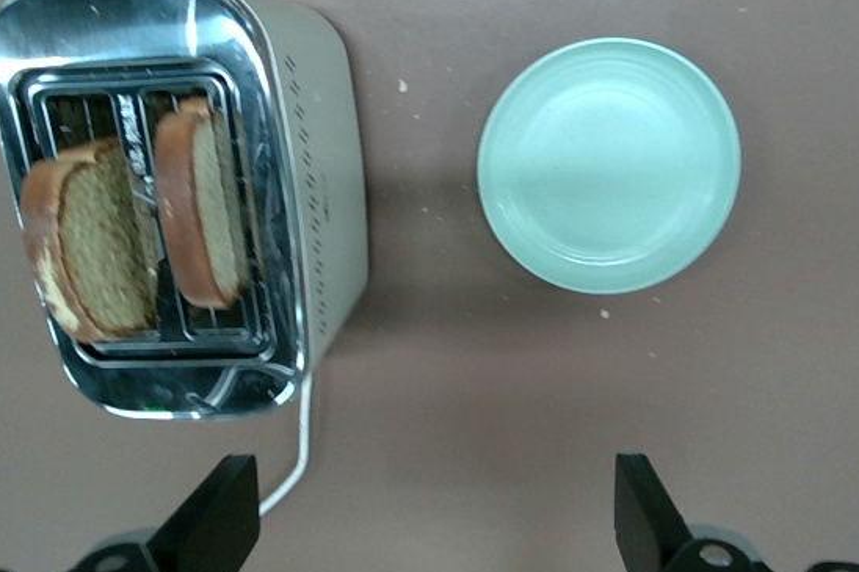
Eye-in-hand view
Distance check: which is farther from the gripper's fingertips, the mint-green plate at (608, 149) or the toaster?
mint-green plate
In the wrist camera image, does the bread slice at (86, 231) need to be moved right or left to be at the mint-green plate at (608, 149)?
right
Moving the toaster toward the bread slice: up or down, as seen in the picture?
down
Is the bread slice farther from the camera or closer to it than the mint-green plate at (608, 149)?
closer
